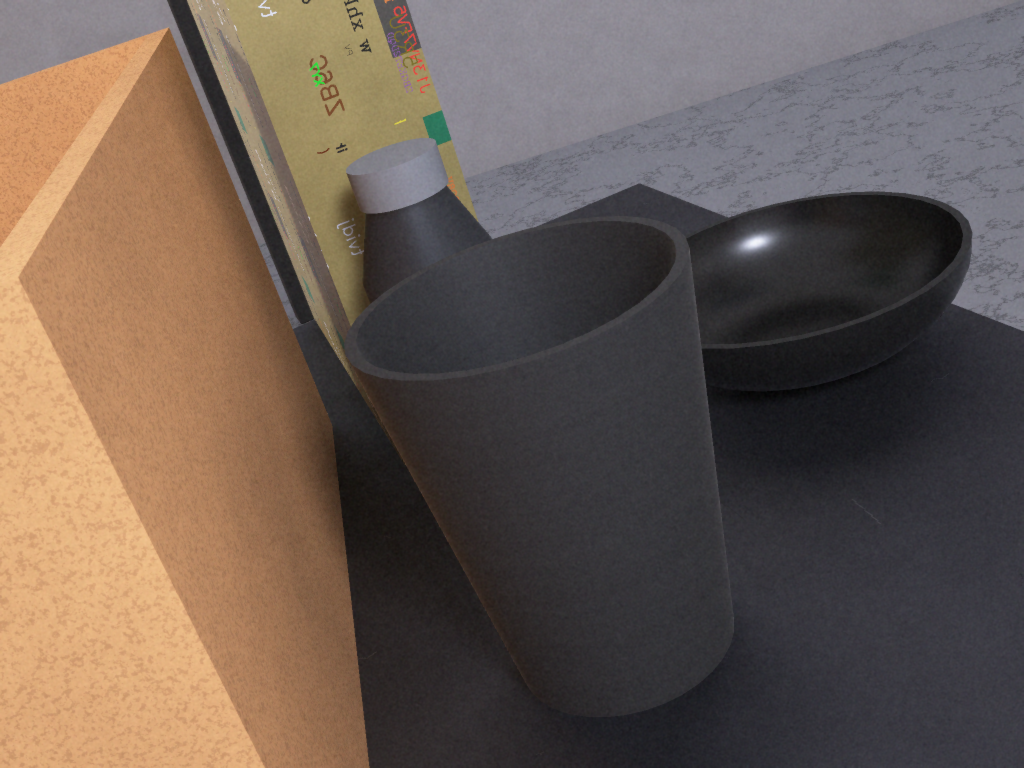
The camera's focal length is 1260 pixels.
Prompt: Distance between the bowl at x=823, y=285 and point x=474, y=67 please
Measure in cm.
Response: 349.6

Prompt: Who's closer to the camera, the cup at x=565, y=451 or the bowl at x=823, y=285?
Response: cup

Prompt: Given point x=329, y=482 and point x=11, y=493, return the one farther from the camera.
Response: point x=329, y=482

Prompt: does the camera sit more than 200 cm from point x=740, y=183
Response: Yes

Prompt: Calculate the distance from the cup at x=565, y=451 to point x=462, y=165. Measure in cm.
Response: 377.1

